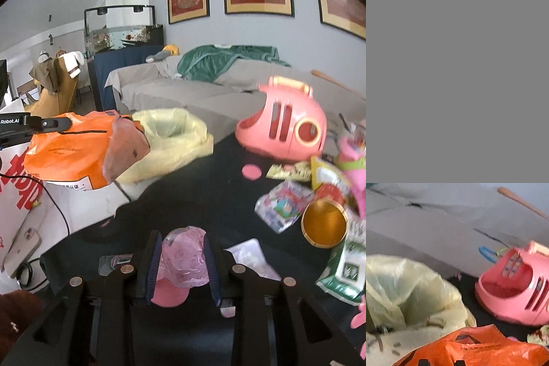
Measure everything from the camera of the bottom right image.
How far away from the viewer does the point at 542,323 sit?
0.463 meters

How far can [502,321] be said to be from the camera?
449 mm

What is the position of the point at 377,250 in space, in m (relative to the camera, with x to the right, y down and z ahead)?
(-0.324, -0.104, 0.825)

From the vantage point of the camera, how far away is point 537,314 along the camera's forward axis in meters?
0.447

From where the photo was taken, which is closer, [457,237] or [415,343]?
[415,343]

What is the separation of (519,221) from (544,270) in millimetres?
951

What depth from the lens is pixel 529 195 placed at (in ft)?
4.615

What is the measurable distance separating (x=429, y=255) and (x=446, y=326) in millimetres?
512

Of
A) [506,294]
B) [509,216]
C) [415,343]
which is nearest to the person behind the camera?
[415,343]

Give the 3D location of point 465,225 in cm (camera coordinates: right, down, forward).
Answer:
(5.1, -30.8, 129.9)

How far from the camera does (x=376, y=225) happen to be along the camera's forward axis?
0.851 m

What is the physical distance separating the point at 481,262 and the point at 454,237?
0.225m

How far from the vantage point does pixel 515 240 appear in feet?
4.274

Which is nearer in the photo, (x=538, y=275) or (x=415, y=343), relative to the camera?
(x=415, y=343)

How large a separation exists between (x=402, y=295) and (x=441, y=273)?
41.6 centimetres

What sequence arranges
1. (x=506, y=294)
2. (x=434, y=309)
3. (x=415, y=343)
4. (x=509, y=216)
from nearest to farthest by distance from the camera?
(x=415, y=343) → (x=434, y=309) → (x=506, y=294) → (x=509, y=216)

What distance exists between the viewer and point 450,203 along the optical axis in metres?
1.308

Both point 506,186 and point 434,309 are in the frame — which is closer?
point 434,309

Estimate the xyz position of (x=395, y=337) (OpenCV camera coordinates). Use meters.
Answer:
(-0.080, 0.081, 0.258)

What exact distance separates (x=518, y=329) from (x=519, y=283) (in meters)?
0.167

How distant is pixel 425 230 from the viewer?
989 mm

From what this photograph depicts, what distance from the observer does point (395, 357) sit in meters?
0.242

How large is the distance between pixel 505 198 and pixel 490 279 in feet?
3.073
